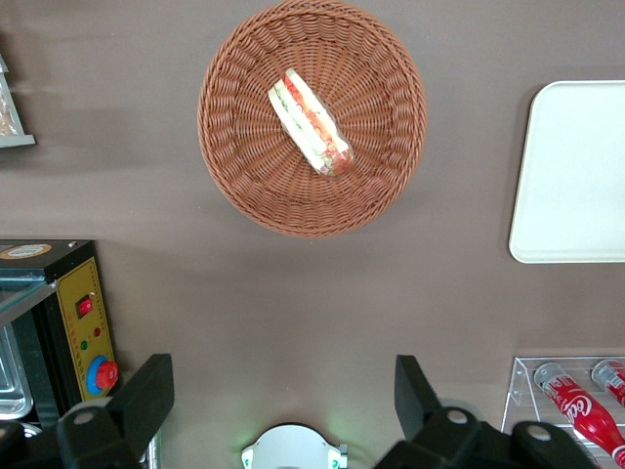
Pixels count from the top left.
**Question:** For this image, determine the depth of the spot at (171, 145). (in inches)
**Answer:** about 21.4 inches

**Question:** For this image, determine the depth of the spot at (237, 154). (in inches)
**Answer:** about 21.1 inches

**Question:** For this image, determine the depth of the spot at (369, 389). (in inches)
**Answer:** about 26.8 inches

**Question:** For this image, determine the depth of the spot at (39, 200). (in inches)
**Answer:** about 22.4 inches

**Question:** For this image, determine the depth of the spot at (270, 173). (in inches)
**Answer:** about 21.5 inches

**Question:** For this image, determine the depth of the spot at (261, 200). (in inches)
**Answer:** about 21.3 inches

